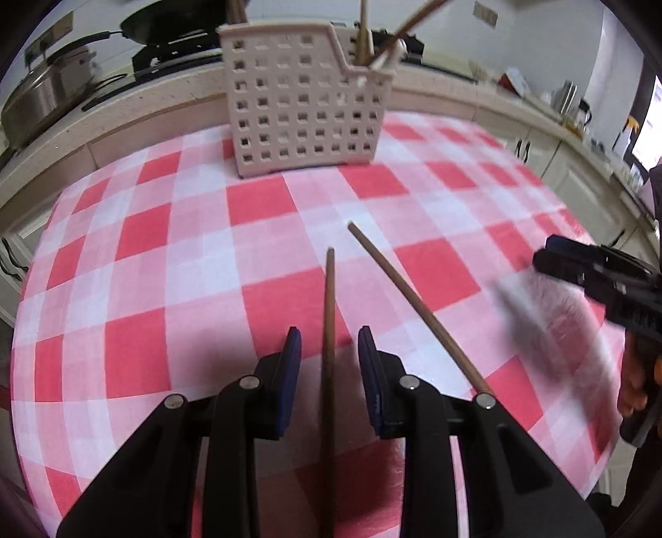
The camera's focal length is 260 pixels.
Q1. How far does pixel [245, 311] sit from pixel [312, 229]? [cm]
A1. 8.1

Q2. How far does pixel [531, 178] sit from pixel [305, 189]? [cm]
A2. 40.4

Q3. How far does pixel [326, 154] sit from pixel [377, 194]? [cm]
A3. 6.4

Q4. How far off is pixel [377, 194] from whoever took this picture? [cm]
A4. 22.8

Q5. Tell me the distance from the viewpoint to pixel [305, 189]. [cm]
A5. 22.2

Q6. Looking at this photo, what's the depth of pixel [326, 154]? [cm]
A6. 23.1

